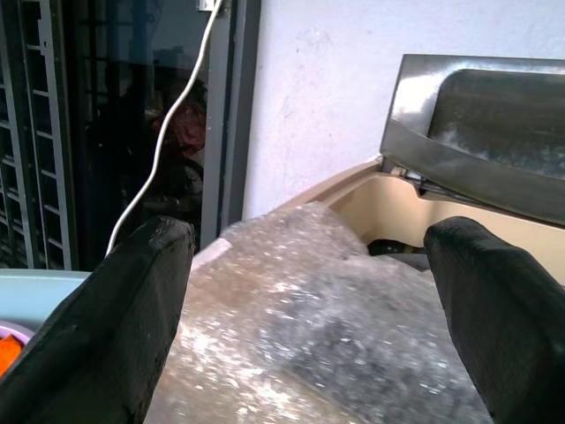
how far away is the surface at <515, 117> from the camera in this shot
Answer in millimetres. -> Around 395 millimetres.
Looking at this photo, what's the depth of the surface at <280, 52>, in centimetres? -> I'd estimate 66.8 centimetres.
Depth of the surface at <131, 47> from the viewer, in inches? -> It's 43.5 inches away.
